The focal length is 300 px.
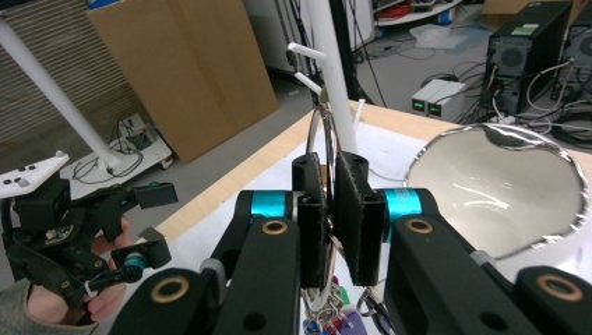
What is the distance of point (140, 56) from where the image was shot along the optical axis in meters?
1.48

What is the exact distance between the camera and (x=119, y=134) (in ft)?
6.58

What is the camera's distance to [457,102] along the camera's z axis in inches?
56.02

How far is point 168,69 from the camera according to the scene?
5.164 feet

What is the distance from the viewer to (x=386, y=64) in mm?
2169

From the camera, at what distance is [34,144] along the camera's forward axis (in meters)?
1.93

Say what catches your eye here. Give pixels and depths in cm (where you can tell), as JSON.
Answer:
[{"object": "large metal key ring", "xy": [321, 137]}, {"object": "silver-rimmed bowl", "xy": [503, 189], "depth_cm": 28.8}, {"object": "white peg stand", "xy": [333, 63], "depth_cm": 29.5}]

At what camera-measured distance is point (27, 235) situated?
0.25m

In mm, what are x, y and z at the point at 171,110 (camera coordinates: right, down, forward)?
(-689, -309, 1671)

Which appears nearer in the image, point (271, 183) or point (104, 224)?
point (104, 224)

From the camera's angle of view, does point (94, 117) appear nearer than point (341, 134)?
No

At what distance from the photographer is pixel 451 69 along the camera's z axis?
1.88 meters

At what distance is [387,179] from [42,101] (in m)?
2.28

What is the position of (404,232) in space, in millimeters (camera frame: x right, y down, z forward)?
(24, 14, 67)

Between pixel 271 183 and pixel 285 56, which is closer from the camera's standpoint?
pixel 271 183

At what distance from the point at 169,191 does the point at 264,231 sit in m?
0.29

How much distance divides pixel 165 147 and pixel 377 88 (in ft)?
4.58

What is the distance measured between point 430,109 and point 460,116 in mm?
180
